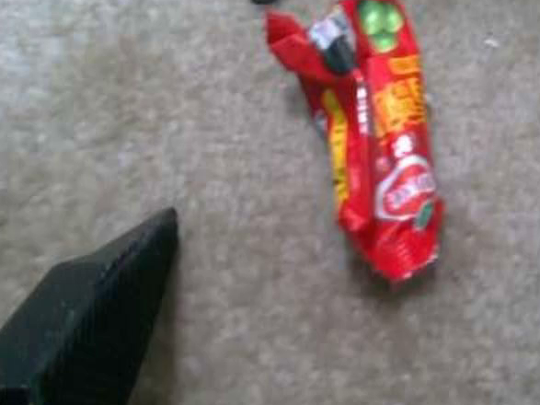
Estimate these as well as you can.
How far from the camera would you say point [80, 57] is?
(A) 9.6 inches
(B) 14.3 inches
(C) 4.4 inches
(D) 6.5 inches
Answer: D
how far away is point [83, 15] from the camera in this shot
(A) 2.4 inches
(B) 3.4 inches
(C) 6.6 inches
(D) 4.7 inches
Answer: C
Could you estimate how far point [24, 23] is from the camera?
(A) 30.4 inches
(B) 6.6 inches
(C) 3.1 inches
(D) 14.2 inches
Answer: B
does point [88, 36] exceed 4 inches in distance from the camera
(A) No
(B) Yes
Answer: B
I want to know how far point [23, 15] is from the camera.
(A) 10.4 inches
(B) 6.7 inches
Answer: B
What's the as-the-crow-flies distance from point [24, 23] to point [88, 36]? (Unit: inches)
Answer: 0.9 inches
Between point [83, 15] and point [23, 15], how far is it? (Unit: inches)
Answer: 0.8 inches
